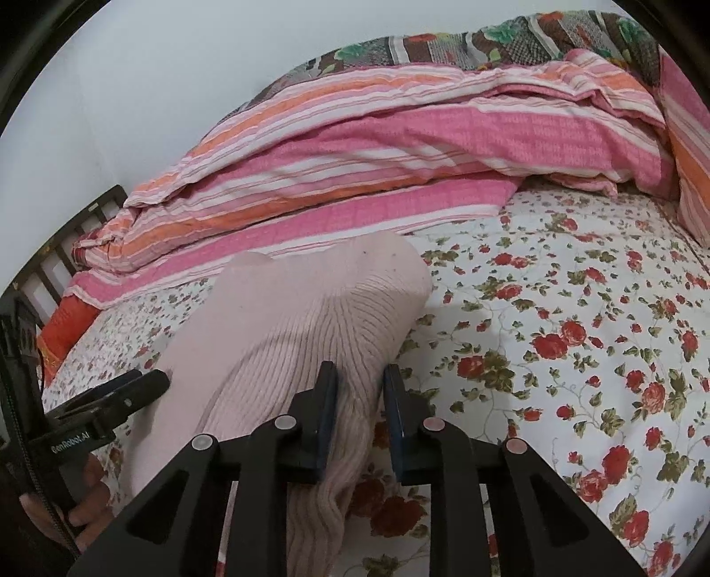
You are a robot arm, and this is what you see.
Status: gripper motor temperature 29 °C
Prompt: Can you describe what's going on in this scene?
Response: A black two-jawed gripper is at a pale pink ribbed knit item over a bed with a rose-patterned sheet. Rumpled pink, orange and white striped fabric lies behind it, along with a darker patterned cloth, against a plain pale wall. At the left, a hand is near a second black gripper.

Prompt: Is the garment at (302,319) nearer the camera than the surface at (247,140), or is it the reverse?
Response: the garment at (302,319)

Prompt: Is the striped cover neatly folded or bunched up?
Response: It is bunched up in loose, rumpled folds.

Prompt: what is distance between the surface at (238,336) and the garment at (302,319)
[inches] A rough figure will do. Don't use digits.
Response: two inches

Prompt: The surface at (368,112) is how far from the camera, in inches? A rough figure will do. Don't use digits.
Response: eleven inches

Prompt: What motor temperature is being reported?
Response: 29 °C

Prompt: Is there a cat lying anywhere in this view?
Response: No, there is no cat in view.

